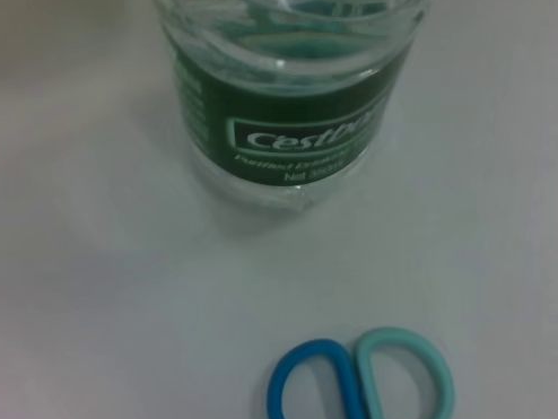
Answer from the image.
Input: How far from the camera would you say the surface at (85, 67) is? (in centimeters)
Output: It's roughly 23.3 cm from the lens.
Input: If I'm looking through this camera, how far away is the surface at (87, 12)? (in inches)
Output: It's roughly 9.4 in from the lens.
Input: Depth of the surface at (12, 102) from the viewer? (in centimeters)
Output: Close to 22.9 cm.
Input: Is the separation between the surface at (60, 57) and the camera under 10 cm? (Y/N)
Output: N
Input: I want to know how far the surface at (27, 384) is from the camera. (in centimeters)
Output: It's 20.0 cm away.
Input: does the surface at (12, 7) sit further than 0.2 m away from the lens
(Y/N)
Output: Y
